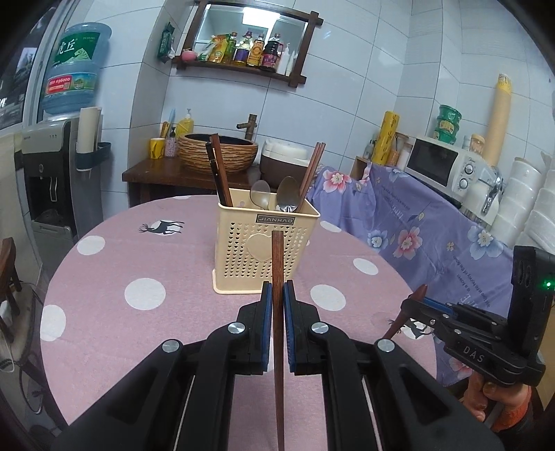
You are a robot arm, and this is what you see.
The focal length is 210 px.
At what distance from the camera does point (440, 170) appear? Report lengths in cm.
78.0
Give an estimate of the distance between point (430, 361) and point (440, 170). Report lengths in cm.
90.6
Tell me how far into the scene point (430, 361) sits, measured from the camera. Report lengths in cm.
25.9
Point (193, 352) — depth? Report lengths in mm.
69
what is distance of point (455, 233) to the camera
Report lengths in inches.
23.9
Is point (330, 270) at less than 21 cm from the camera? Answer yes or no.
No
